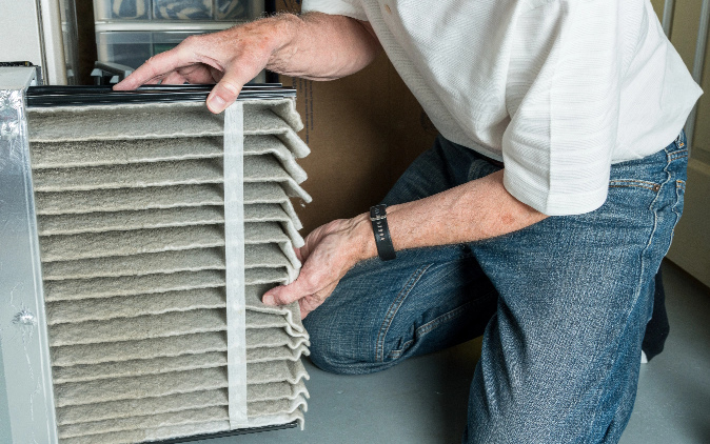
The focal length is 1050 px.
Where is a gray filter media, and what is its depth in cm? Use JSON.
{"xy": [168, 266], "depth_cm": 113.8}
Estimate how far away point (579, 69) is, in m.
1.209
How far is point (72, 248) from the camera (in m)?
1.120
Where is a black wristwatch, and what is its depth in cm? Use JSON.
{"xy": [381, 233], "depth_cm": 138.1}
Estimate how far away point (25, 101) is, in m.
1.042
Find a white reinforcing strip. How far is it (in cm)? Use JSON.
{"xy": [234, 257], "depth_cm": 115.2}
